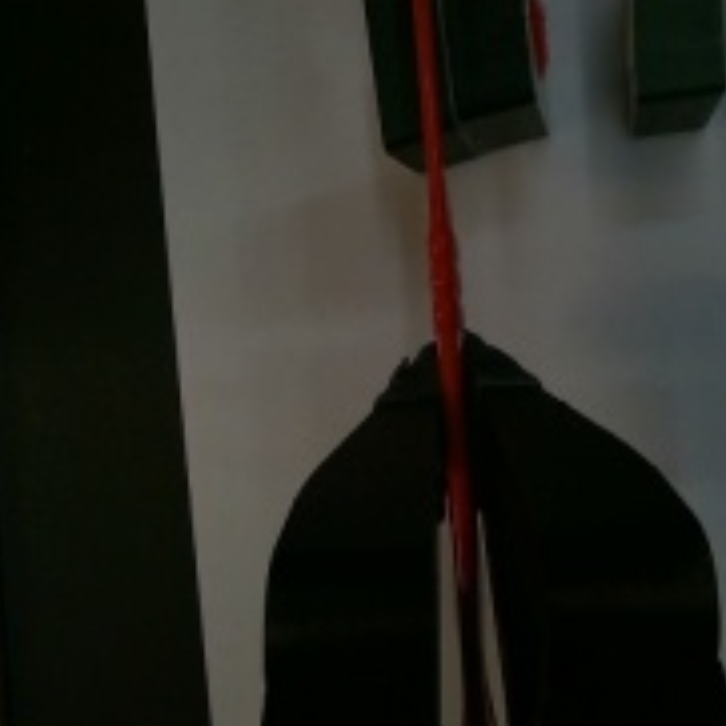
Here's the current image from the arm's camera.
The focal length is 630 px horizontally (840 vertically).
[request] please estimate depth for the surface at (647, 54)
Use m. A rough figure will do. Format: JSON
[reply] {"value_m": 0.13}
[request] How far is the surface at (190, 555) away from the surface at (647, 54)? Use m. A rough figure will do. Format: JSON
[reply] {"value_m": 0.18}
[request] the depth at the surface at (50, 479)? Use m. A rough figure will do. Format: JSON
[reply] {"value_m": 0.25}
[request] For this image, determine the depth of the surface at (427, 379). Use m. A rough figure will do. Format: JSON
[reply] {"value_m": 0.12}
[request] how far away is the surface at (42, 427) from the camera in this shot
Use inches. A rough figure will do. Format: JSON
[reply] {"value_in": 10}
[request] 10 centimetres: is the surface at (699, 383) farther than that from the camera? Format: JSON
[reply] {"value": true}
